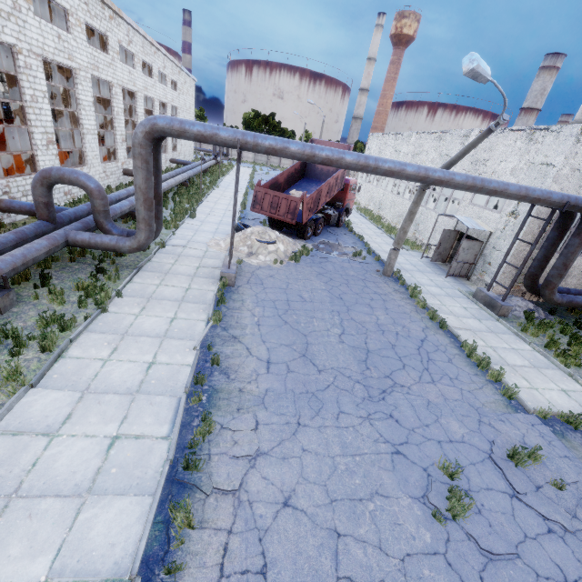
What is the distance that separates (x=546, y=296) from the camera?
43.3 feet

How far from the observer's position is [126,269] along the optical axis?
11.1m

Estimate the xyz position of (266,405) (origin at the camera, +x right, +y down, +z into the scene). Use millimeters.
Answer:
(-543, 2574, 6562)

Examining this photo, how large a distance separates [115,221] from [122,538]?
15.2 m

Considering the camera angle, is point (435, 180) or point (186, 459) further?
point (435, 180)

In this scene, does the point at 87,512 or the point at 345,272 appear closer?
the point at 87,512

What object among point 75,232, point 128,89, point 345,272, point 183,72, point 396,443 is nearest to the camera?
point 396,443

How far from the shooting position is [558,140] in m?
12.7

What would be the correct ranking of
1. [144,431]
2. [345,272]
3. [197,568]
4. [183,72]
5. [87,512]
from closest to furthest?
[197,568] → [87,512] → [144,431] → [345,272] → [183,72]

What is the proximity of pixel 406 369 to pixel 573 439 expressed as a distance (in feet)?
13.4

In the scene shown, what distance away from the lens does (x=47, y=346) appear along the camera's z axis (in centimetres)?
679

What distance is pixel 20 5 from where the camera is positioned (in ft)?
40.5

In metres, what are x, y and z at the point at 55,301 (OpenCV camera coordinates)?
(-6.89, 0.31, 8.50)

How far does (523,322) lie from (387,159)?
9.75m

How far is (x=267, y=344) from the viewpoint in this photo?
852 centimetres

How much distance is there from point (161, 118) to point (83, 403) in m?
7.96

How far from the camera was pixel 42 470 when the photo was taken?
466 cm

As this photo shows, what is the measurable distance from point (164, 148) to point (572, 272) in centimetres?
3912

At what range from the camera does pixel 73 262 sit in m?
10.9

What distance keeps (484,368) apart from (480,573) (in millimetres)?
6137

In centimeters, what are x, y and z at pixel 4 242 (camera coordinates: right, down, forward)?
(-866, -147, 878)

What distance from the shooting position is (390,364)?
8672 mm

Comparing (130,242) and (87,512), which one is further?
(130,242)
